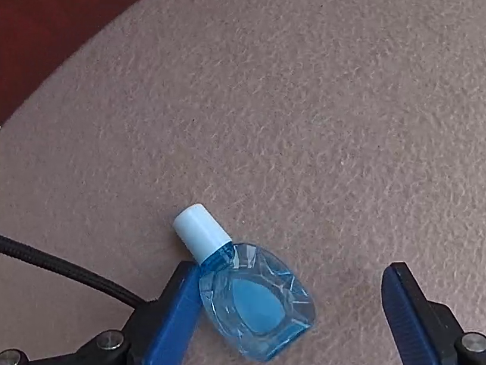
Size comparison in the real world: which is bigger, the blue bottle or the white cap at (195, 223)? the blue bottle
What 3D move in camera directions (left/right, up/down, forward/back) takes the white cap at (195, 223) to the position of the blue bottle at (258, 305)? right by 2.1 cm / down by 2.4 cm / back by 1.0 cm
